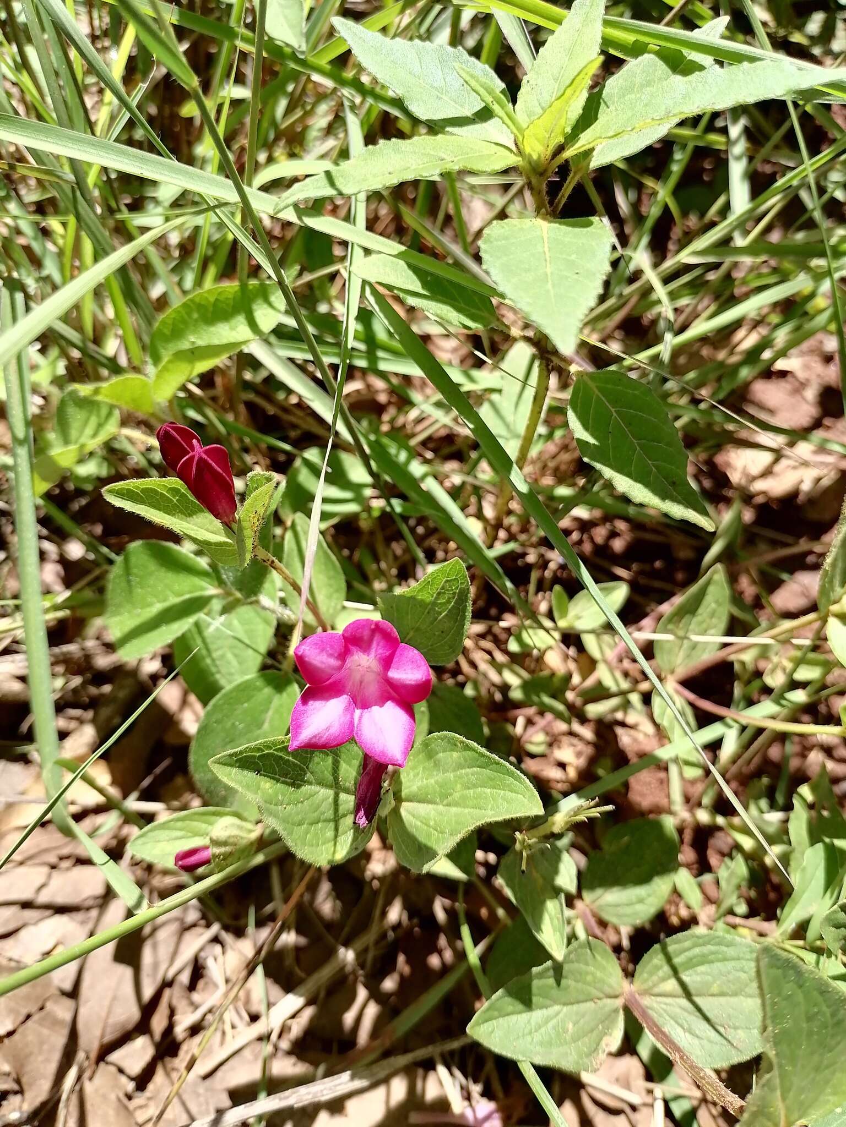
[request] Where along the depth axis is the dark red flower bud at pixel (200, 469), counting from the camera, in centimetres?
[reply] 20.4 cm.
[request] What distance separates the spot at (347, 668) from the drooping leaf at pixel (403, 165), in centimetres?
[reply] 9.8 cm.
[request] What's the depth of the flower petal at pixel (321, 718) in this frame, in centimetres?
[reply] 20.2 cm.
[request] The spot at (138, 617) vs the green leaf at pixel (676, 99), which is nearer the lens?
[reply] The green leaf at pixel (676, 99).
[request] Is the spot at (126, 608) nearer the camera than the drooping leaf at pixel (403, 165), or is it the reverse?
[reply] The drooping leaf at pixel (403, 165).
